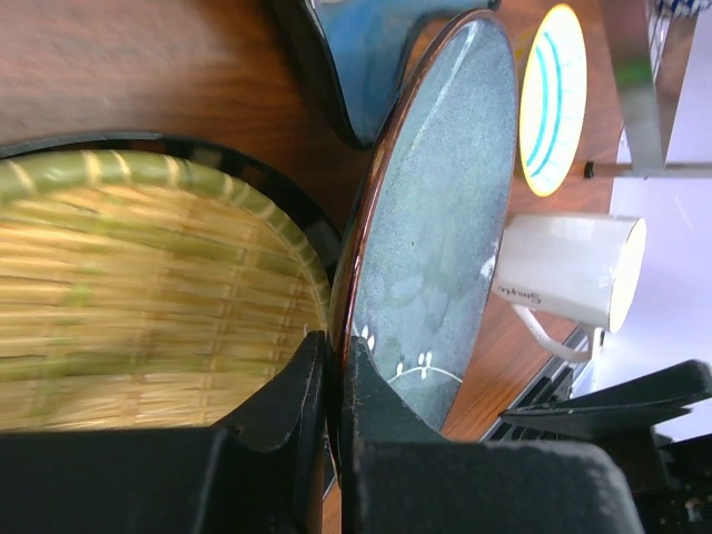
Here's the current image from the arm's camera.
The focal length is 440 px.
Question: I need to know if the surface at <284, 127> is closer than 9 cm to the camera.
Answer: No

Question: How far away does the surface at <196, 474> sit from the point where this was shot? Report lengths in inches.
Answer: It's 1.2 in away.

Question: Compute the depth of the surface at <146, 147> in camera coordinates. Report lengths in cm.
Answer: 13.5 cm.

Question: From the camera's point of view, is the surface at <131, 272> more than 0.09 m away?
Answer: Yes

